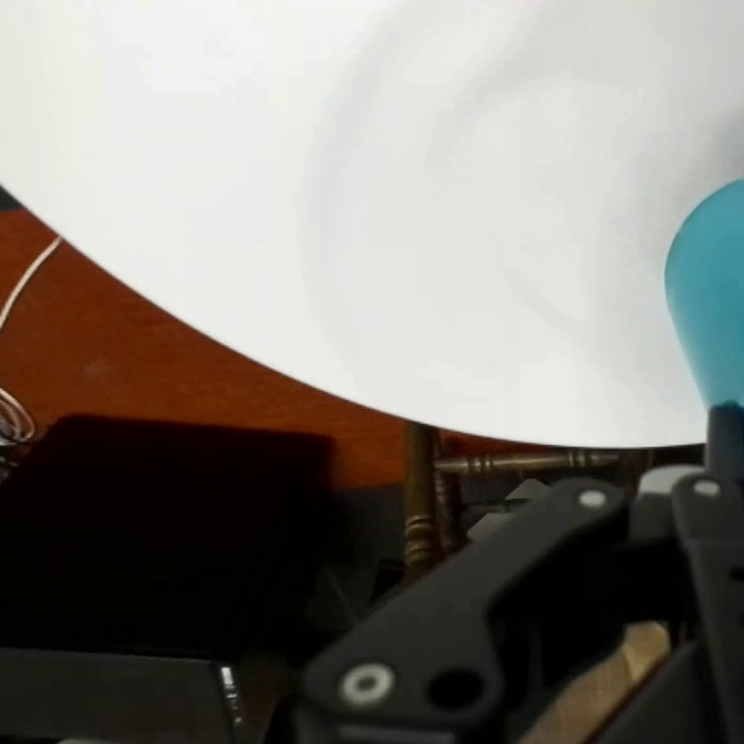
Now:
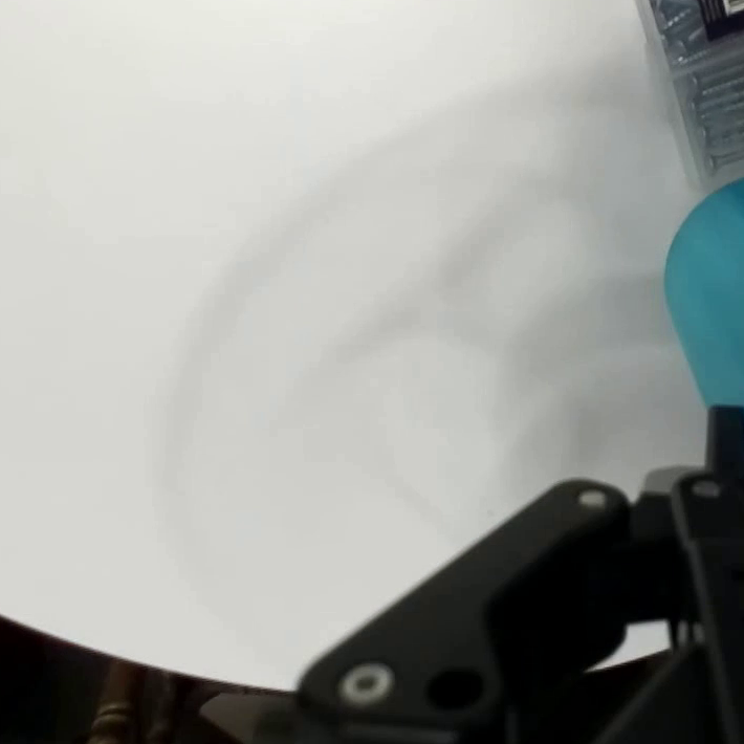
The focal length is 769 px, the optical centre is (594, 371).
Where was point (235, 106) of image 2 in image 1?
out of view
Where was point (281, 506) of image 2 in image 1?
[581, 265]
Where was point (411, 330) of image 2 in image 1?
[691, 49]
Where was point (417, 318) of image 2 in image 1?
[696, 33]
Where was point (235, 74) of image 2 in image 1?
out of view
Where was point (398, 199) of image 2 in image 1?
out of view
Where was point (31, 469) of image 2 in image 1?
[365, 261]
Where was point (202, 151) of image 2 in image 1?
out of view
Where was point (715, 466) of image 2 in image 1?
on the gripper
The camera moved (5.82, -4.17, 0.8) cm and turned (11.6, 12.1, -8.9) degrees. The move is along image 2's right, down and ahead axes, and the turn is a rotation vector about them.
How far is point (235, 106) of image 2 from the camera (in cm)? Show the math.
In image 1: out of view, so can't triangulate
Estimated depth ~ 25.7 cm
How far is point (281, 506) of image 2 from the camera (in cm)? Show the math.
In image 1: (581, 265)
Lens distortion: small
Without the rotation = (581, 265) rotated by (-11.6, -12.1, 8.9) degrees = (421, 407)
Parallax in x = 421 - 281 = 140 px
Pixels from centre = 421 - 594 = -173 px
Depth = (focal length * move right - pixels from centre * move ahead) / parallax = (769 * 5.82 - (-173) * 0.8) / 140 = (4475.58 - (-138.4)) / 140 = 4613.98 / 140 = 33.0 cm
